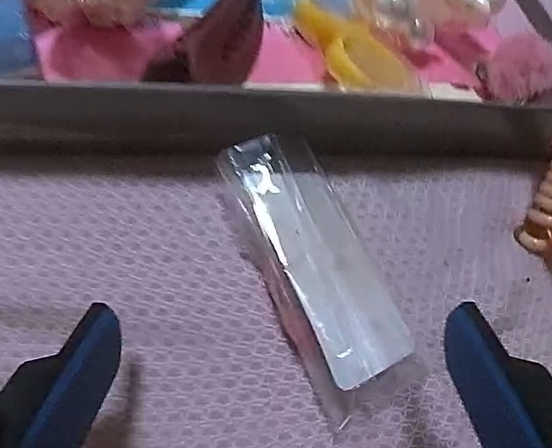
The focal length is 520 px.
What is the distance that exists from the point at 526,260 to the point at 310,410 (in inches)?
4.45

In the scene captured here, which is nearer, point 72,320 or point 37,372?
point 37,372

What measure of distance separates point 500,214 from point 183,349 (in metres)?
0.14

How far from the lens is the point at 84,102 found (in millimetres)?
141

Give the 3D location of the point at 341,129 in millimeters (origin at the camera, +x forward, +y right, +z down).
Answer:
(176, 22, -32)

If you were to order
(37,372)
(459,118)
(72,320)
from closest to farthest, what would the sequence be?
1. (37,372)
2. (72,320)
3. (459,118)

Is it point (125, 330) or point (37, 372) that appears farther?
point (125, 330)

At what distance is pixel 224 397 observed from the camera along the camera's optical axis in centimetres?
14.2

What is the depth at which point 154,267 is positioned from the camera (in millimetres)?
154

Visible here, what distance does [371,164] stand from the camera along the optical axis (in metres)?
0.20

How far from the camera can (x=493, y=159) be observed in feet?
0.71

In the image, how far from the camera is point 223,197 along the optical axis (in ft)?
0.56

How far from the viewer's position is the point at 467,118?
0.601ft

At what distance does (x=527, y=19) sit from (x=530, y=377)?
0.24m

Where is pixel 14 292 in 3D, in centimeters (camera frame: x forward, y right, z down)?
(13.8, -7.6, 2.1)

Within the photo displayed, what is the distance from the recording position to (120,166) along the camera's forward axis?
166 mm

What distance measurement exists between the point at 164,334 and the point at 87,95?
7.2 cm

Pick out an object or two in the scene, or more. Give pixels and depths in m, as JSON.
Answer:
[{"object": "tray", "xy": [197, 131], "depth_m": 0.162}]
